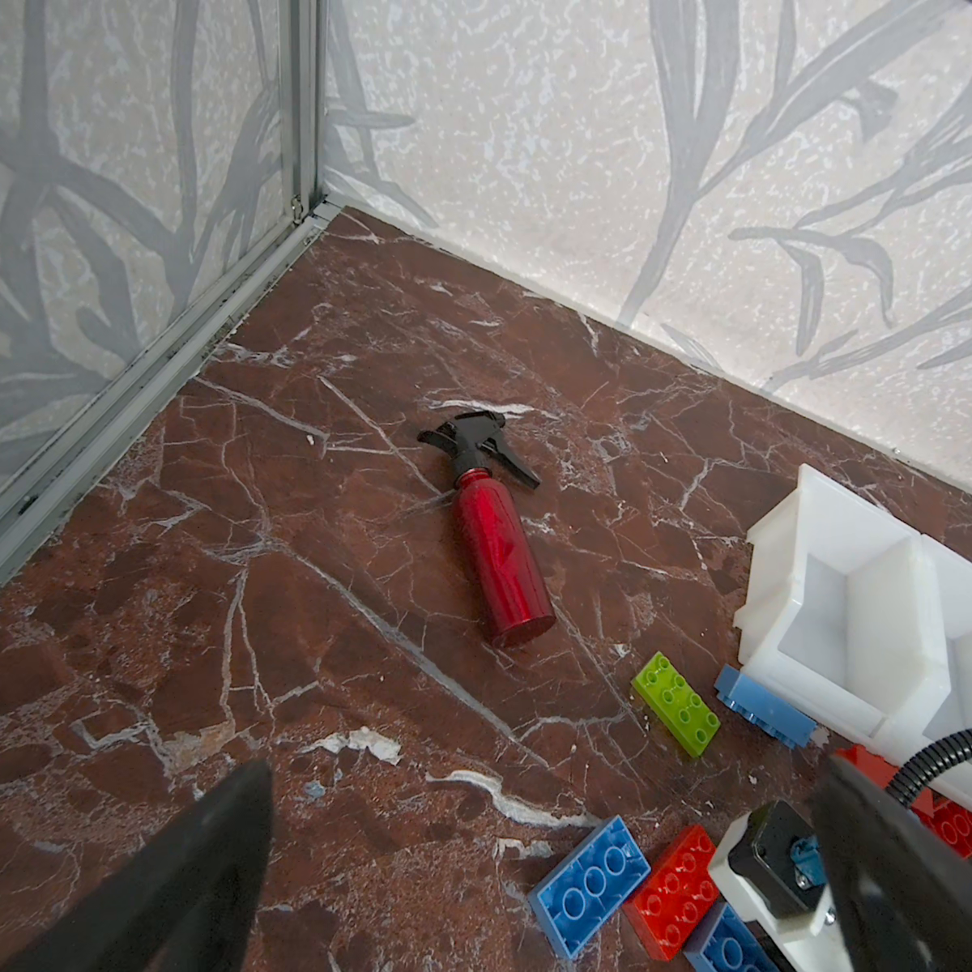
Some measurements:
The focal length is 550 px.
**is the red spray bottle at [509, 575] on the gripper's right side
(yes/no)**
No

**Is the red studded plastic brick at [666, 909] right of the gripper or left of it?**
Right

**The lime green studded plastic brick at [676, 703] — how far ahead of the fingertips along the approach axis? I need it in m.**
Approximately 0.224 meters

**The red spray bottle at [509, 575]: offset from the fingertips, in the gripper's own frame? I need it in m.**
Left by 0.018 meters, then down by 0.127 meters, then forward by 0.239 meters

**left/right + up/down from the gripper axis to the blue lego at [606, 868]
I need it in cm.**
Right by 3.9 centimeters, then down by 23.6 centimeters

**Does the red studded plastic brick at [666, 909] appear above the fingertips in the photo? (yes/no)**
No

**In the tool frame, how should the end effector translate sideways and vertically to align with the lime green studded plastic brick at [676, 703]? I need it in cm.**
Right by 10.1 centimeters, then down by 22.2 centimeters

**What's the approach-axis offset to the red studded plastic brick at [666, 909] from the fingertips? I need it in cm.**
Approximately 11.6 centimeters

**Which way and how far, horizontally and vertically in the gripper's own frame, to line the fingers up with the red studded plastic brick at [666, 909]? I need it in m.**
Right by 0.074 meters, then down by 0.259 meters

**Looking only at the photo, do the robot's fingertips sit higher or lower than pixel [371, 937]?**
Higher

